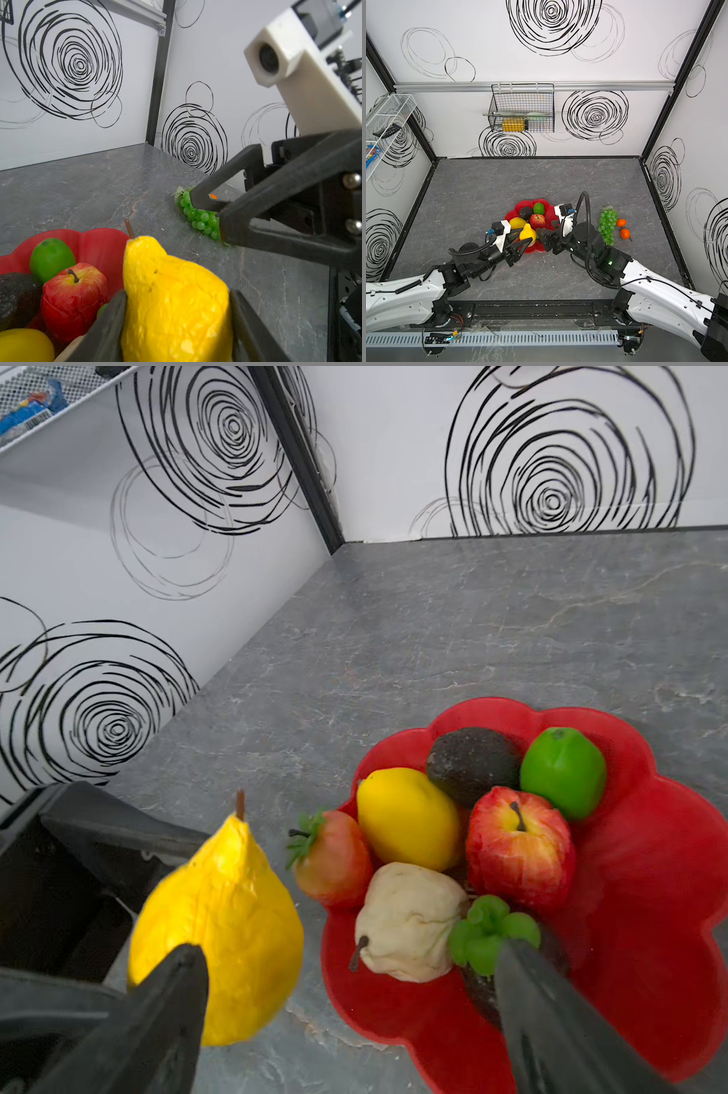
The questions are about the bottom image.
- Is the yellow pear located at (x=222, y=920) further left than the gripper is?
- Yes
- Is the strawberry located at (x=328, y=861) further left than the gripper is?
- Yes
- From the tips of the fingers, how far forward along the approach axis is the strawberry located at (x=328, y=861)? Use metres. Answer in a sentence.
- The gripper's remaining advance to be level with the strawberry located at (x=328, y=861) is 0.136 metres.
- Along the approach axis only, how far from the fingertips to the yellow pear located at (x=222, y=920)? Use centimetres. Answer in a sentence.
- The remaining forward travel before the fingers are even with the yellow pear located at (x=222, y=920) is 2.1 centimetres.
